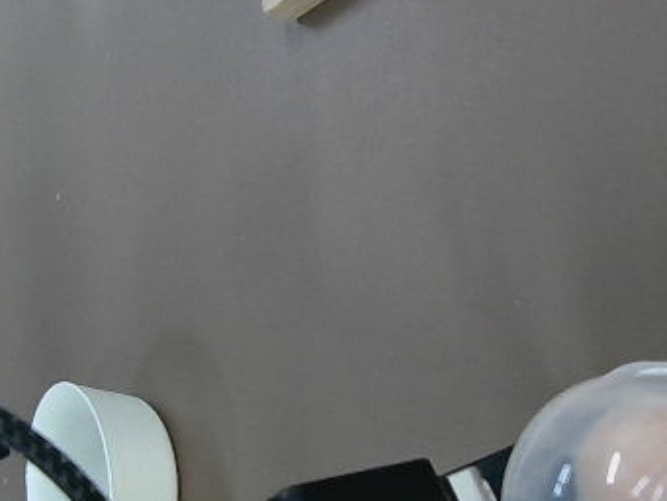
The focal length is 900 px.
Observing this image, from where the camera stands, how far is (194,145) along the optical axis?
49.6 cm

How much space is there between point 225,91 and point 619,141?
0.795 ft

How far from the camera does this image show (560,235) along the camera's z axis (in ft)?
0.98

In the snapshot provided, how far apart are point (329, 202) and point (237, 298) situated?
0.08 m

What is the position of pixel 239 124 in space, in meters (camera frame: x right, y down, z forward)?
(-0.047, -0.063, 0.461)

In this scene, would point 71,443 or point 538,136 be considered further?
point 71,443

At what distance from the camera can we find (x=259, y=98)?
1.469ft

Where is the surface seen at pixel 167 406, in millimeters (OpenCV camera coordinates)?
(-94, 88, 507)

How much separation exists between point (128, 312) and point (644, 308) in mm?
354

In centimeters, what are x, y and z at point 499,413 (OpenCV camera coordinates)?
(5.9, 5.8, 31.6)

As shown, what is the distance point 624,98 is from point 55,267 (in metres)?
0.46

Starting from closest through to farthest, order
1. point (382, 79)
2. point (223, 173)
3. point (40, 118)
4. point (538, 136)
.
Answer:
point (538, 136)
point (382, 79)
point (223, 173)
point (40, 118)

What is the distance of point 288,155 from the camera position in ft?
1.40

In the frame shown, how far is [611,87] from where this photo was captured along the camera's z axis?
0.944 ft

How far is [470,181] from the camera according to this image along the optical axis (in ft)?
1.09

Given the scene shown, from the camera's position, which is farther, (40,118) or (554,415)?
(40,118)

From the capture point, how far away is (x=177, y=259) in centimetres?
50.5

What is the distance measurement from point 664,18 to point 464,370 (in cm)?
13.6

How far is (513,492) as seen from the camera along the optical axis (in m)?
0.22

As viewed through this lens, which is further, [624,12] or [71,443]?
[71,443]

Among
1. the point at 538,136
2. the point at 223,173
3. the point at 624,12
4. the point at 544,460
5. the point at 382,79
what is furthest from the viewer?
the point at 223,173

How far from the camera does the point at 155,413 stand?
0.51m

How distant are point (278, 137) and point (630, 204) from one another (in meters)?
0.20
